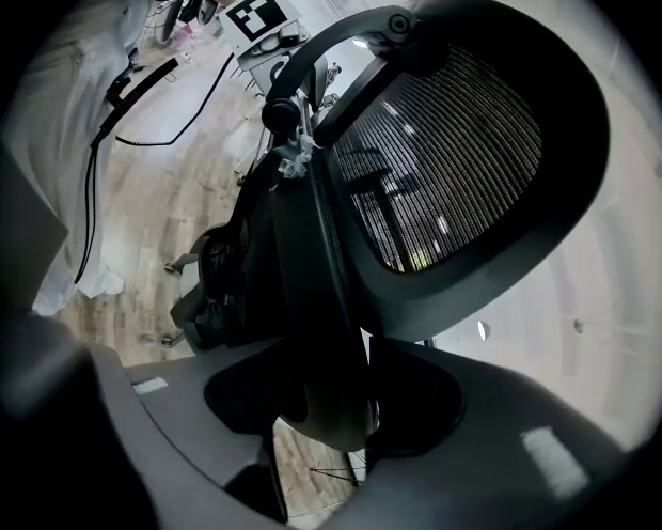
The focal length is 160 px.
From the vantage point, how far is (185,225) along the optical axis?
0.796 metres

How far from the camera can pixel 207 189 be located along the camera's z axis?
97.8 centimetres

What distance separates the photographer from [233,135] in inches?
51.58

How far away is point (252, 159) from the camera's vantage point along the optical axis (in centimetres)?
115.3

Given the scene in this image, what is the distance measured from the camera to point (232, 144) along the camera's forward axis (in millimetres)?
1275

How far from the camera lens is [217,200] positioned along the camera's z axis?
103.9 centimetres
